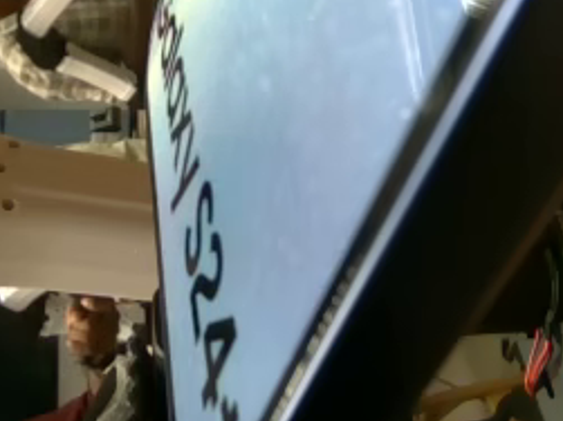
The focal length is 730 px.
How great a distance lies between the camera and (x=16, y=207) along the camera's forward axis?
0.936 feet

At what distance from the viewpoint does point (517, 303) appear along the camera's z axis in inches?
16.32

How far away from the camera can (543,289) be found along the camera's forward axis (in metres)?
0.416

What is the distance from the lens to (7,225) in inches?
11.27

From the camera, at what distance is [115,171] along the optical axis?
0.317 meters

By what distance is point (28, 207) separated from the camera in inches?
11.32
